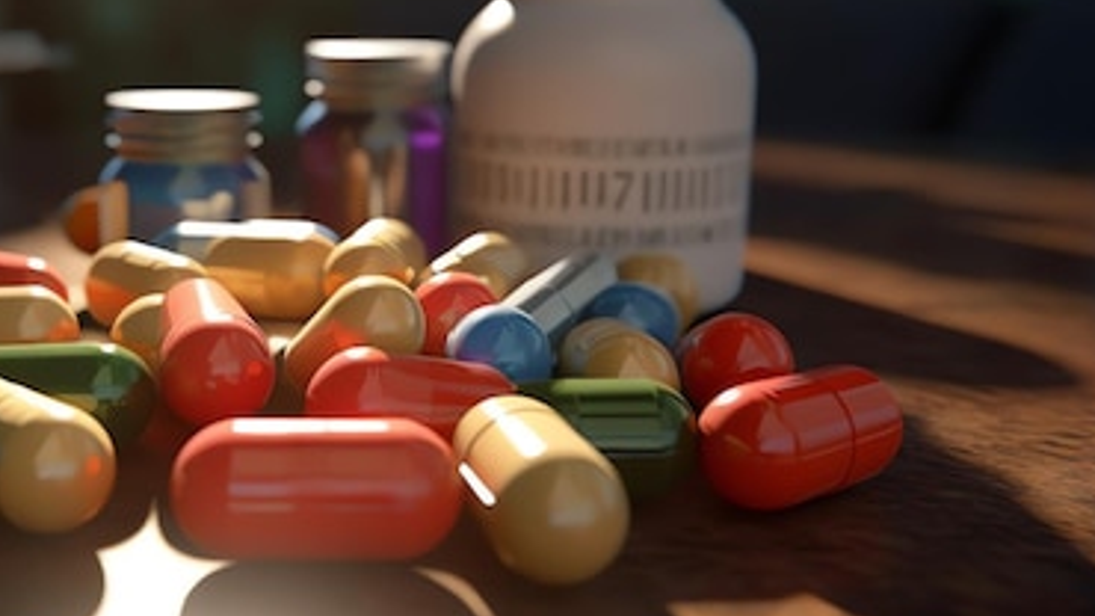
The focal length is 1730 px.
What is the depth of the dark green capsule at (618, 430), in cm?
19.7
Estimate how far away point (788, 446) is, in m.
0.194
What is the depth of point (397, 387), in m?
0.208
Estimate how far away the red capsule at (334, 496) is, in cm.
17.6
